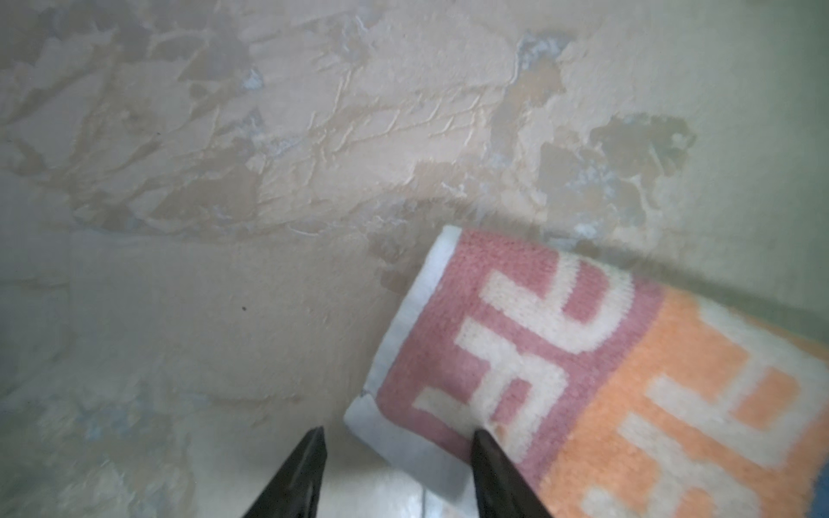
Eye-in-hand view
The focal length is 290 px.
The distance from the fingertips to the fluffy lettered towel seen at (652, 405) is 0.078 m.
